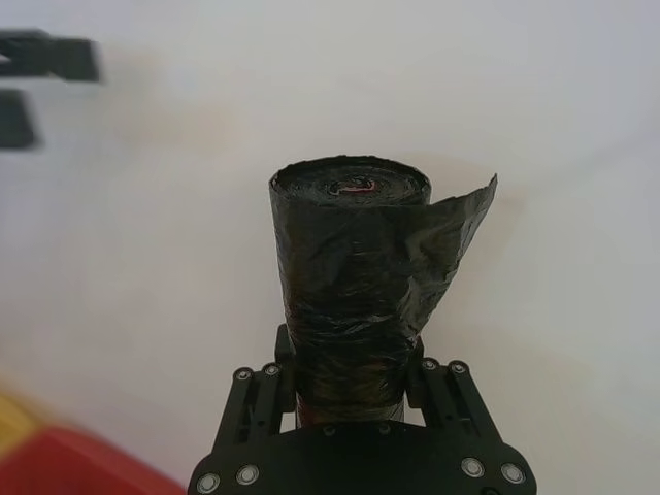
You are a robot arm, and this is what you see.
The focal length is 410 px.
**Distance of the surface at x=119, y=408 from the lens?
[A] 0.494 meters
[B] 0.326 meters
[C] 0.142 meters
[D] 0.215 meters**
B

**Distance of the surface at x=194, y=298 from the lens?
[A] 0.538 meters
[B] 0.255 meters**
B

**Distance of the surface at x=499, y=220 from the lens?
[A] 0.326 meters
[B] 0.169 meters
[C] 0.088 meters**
B

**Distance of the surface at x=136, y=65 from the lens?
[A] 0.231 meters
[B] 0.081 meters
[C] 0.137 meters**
A

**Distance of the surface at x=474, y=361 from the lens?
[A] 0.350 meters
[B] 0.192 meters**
B

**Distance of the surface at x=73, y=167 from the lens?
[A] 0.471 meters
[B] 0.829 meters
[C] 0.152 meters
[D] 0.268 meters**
D

